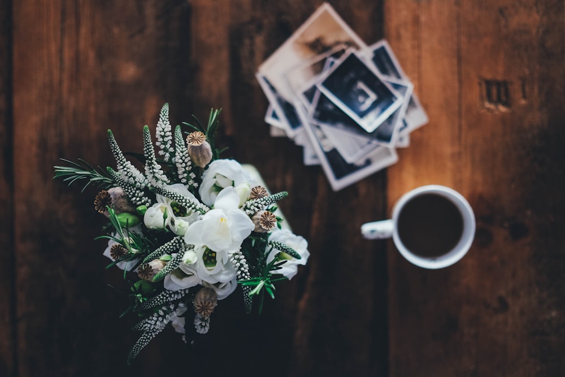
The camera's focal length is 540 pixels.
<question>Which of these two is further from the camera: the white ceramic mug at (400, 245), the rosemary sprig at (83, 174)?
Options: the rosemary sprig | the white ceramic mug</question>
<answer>the white ceramic mug</answer>
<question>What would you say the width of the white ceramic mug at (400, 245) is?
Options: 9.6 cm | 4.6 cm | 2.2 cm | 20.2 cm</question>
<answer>9.6 cm</answer>
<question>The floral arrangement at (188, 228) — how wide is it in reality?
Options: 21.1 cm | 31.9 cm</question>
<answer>21.1 cm</answer>
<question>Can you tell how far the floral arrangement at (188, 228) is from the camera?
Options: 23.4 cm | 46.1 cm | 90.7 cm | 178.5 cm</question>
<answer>46.1 cm</answer>
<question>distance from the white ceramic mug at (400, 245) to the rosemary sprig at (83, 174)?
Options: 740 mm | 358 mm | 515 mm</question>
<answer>358 mm</answer>
